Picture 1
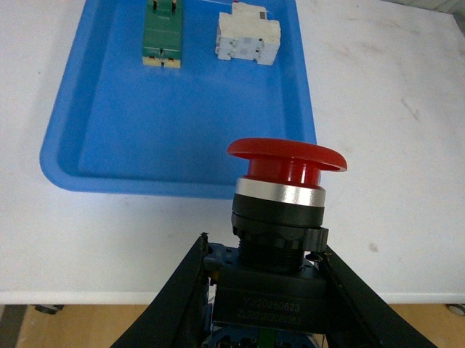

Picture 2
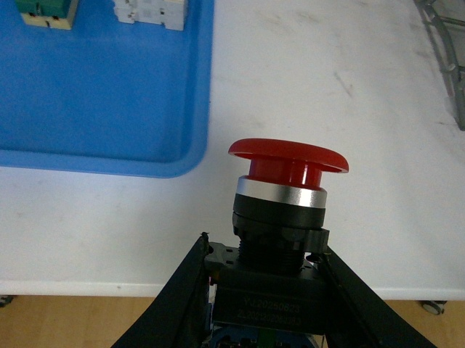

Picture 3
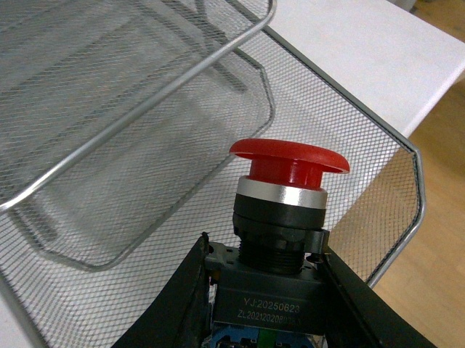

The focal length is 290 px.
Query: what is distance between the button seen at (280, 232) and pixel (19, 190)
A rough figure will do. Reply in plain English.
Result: Straight line: 15 centimetres.
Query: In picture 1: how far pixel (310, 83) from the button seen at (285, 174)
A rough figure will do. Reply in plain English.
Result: Straight line: 34 centimetres.
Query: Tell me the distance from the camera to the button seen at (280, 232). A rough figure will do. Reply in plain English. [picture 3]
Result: Close to 8 centimetres.
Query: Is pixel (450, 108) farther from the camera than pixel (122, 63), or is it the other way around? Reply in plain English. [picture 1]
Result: Pixel (450, 108) is the farther one.
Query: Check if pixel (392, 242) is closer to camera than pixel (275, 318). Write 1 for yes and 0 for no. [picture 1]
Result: 0
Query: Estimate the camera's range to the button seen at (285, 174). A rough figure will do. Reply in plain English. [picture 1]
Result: That's 8 centimetres.
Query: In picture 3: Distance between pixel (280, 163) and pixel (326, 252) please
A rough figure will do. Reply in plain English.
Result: It comes to 3 centimetres.
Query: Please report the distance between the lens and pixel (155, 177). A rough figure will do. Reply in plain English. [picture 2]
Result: Approximately 24 centimetres.
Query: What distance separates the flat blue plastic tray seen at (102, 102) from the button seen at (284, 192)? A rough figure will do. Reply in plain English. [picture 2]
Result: roughly 26 centimetres
